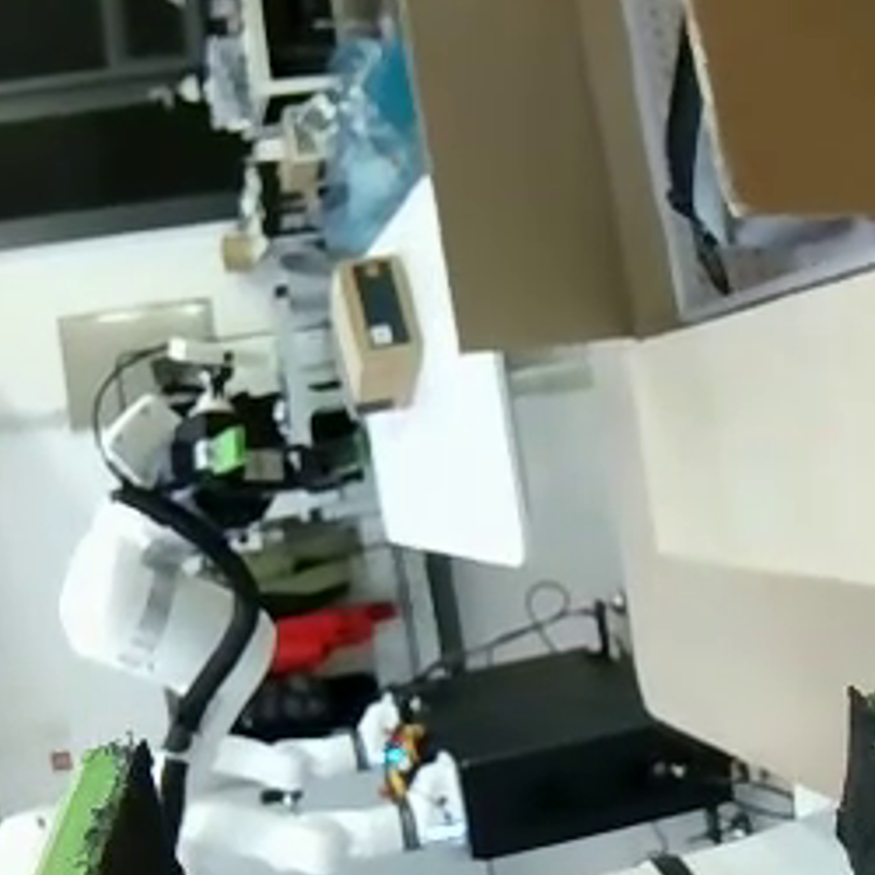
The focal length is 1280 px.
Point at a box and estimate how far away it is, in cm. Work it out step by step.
Location: (372, 323)
Edges: (365, 262), (386, 407)
Apparent size = sqrt((386 - 365)**2 + (407 - 262)**2) = 147 px
Actual size ~ 24.9 cm
Distance = focal length * actual size / apparent size = 1280 * 24.9 / 147 = 216.8 cm
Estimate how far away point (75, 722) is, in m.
5.16
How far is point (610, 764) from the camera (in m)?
2.68
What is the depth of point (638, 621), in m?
1.10
